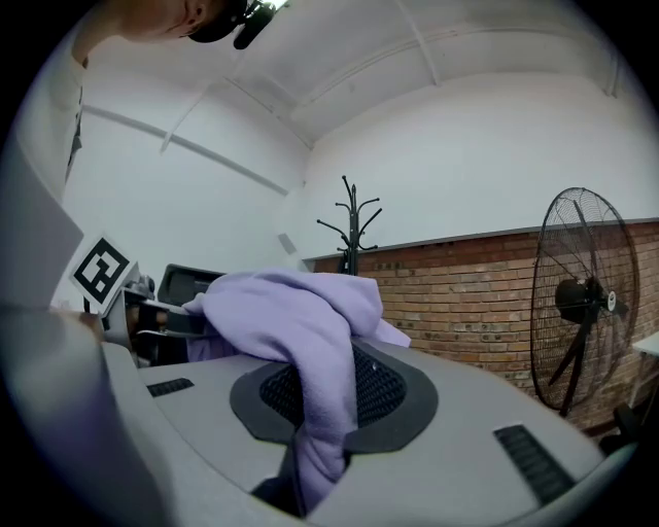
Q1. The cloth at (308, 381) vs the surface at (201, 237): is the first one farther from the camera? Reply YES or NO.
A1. NO.

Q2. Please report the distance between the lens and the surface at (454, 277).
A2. About 805 mm.

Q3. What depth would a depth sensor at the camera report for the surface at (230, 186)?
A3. About 1150 mm.

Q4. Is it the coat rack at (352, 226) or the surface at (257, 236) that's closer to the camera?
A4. The coat rack at (352, 226).

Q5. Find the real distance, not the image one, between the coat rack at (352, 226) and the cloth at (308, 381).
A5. About 807 mm.

